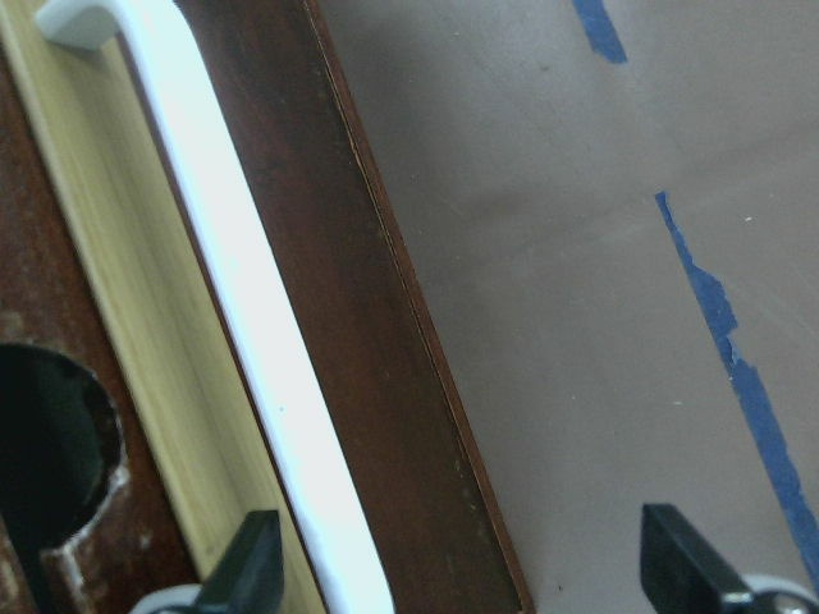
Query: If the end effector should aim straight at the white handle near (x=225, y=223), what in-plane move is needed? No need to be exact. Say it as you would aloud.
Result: Left: five centimetres; up: eight centimetres.
